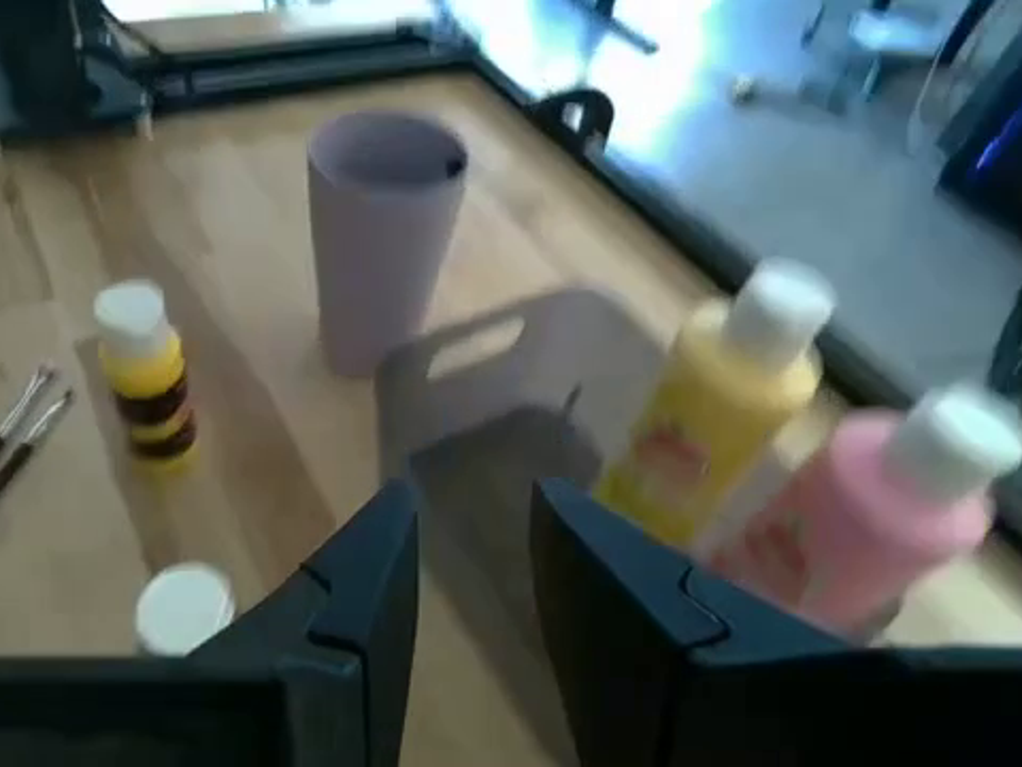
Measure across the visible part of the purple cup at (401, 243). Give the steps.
Physical size ≈ 6.5 cm
Edges: (314, 243), (448, 243)
Size in pixels = 448 − 314 = 134 px
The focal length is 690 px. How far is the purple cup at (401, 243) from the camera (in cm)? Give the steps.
Distance = focal length × physical size / size in pixels = 690 × 6.5 / 134 = 33.5 cm
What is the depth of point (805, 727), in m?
0.043
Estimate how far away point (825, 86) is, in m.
2.924
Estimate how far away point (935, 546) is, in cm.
20.2
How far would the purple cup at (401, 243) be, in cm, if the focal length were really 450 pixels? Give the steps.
Distance = focal length × physical size / size in pixels = 450 × 6.5 / 134 = 21.8 cm
